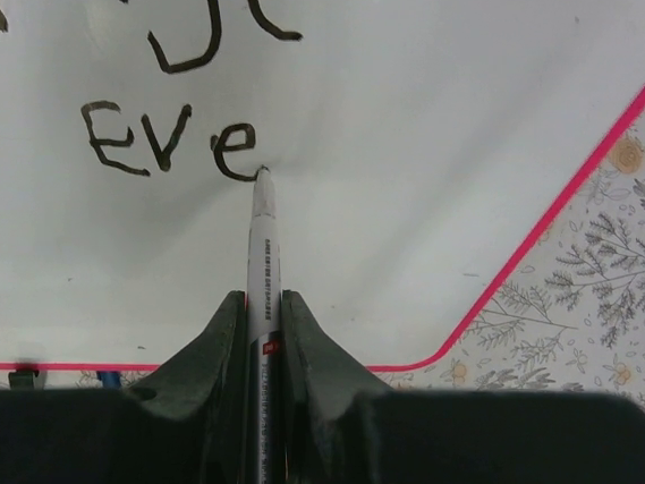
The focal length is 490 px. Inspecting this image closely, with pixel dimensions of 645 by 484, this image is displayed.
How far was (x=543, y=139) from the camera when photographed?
20.2cm

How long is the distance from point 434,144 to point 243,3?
0.090 m

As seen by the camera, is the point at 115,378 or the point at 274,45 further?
the point at 115,378

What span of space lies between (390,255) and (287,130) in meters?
0.090

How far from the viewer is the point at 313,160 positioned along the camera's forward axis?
0.189 metres

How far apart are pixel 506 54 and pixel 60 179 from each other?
0.538ft

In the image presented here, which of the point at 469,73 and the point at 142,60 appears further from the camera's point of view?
the point at 469,73

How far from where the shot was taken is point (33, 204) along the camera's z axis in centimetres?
18.1

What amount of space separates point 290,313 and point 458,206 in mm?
127

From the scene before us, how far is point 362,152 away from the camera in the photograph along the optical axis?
19.1 cm

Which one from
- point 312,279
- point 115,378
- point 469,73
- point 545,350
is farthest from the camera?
point 545,350

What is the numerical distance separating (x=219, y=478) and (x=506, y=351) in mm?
360

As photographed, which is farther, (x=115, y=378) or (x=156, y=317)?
(x=115, y=378)

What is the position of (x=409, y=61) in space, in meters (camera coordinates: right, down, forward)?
(0.028, -0.060, 0.166)

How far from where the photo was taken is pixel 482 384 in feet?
1.263

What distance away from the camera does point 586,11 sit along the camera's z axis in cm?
16.5

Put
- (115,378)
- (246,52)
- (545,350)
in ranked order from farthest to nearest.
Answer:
1. (545,350)
2. (115,378)
3. (246,52)

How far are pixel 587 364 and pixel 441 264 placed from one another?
0.235 metres

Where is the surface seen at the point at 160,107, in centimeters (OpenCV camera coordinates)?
(-5.5, -4.6, 16.0)

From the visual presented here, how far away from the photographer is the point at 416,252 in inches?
9.51

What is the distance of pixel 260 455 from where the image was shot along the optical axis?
3.70 inches

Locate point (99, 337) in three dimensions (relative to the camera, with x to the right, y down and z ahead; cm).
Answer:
(-12.0, 5.1, 25.1)

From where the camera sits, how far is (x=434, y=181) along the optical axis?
0.686ft
